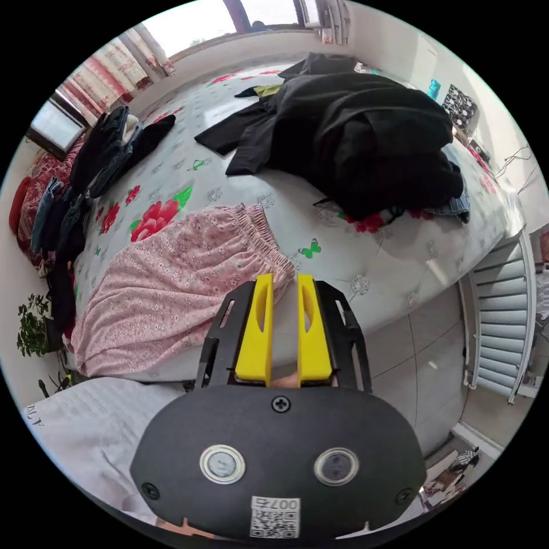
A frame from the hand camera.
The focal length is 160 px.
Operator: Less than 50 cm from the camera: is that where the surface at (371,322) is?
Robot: yes
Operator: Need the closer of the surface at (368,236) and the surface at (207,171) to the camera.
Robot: the surface at (368,236)
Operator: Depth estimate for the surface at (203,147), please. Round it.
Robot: 36 cm
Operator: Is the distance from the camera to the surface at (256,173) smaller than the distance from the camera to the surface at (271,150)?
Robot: no
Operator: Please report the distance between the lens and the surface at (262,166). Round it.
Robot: 28 cm
